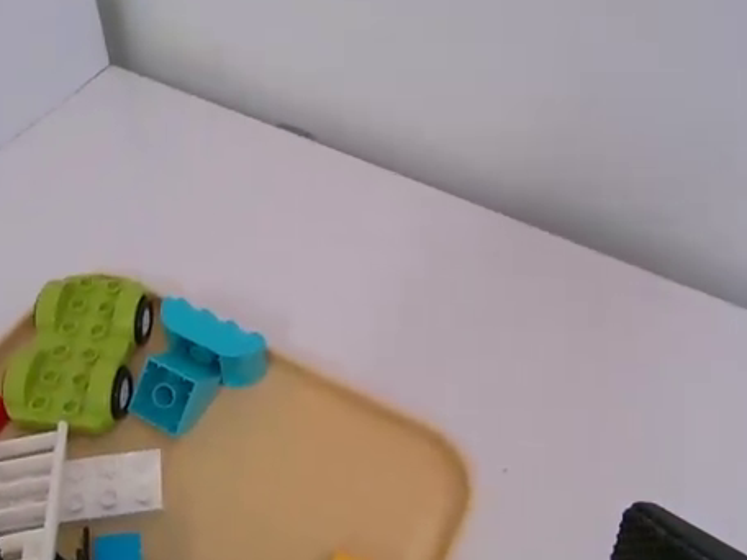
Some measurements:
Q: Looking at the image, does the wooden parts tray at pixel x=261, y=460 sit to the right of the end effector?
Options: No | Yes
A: No
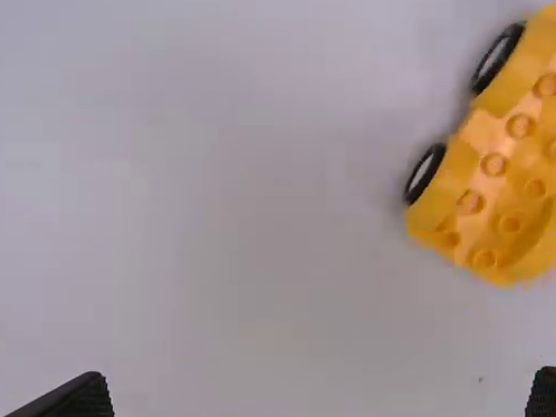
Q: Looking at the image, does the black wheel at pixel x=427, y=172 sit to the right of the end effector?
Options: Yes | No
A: Yes
